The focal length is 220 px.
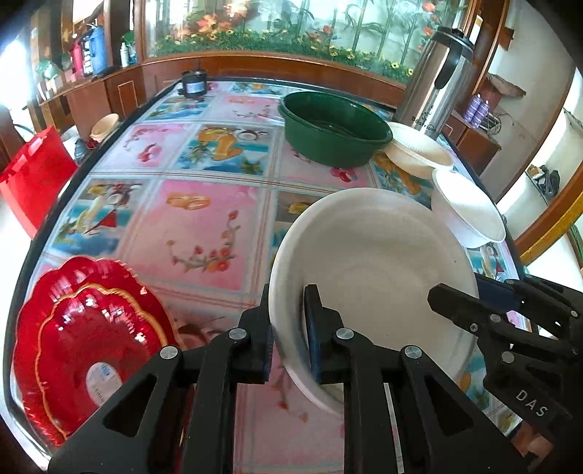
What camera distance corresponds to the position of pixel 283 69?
919mm

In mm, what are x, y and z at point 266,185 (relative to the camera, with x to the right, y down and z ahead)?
(-27, -62, 259)

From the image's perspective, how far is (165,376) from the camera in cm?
5.4

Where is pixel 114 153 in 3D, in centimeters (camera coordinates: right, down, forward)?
(-28.4, -13.8, 26.5)

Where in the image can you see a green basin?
[335,128]

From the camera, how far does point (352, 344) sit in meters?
0.072

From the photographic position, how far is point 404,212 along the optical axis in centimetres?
13.0

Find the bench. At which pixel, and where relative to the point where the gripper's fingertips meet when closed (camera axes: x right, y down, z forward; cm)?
(204,226), offset (-8.5, -4.7, 8.6)

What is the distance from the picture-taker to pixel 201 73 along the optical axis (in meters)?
0.366

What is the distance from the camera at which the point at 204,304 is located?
173 mm

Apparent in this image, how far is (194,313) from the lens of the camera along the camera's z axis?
0.167m

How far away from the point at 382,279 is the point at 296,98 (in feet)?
0.992

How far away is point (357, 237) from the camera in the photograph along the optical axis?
5.35 inches

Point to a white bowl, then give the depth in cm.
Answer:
(470, 212), 28.3 cm

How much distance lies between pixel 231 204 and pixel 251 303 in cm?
11.1

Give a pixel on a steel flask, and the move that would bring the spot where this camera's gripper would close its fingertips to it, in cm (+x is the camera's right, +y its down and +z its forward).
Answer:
[437, 77], offset (28.8, -34.7, 14.5)

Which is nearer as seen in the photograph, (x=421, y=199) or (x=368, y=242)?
(x=368, y=242)

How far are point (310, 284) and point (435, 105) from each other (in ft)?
1.659

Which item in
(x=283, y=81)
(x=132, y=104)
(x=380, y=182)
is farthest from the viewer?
(x=132, y=104)

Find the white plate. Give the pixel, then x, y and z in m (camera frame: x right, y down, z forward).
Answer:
(375,263), at (0.059, 0.017, 0.145)

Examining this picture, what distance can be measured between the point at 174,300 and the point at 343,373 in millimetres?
156

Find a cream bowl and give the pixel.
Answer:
(419, 153)

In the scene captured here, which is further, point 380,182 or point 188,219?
point 380,182
